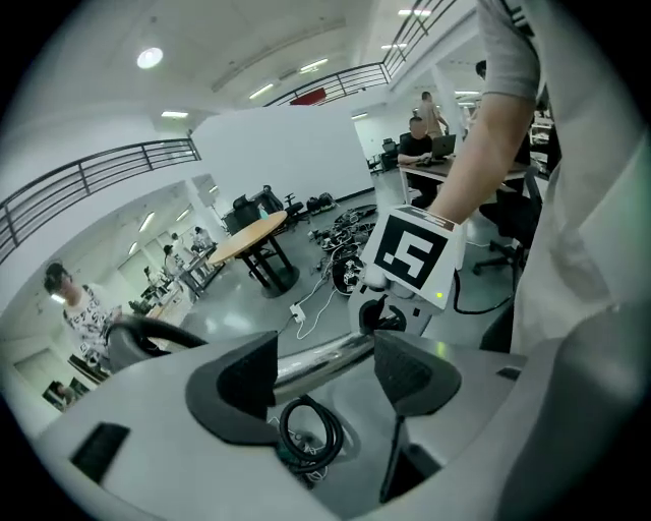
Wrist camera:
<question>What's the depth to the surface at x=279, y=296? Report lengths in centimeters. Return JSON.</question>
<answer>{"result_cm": 175.0}</answer>
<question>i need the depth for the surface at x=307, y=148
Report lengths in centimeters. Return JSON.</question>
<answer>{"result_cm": 315.6}</answer>
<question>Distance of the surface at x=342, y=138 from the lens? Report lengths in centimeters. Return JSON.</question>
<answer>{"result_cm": 306.2}</answer>
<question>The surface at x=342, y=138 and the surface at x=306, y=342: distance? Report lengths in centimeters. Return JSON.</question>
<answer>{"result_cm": 398.0}</answer>
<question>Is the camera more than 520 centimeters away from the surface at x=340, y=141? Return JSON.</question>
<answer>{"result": false}</answer>
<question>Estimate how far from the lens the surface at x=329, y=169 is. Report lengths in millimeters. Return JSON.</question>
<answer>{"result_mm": 3437}</answer>
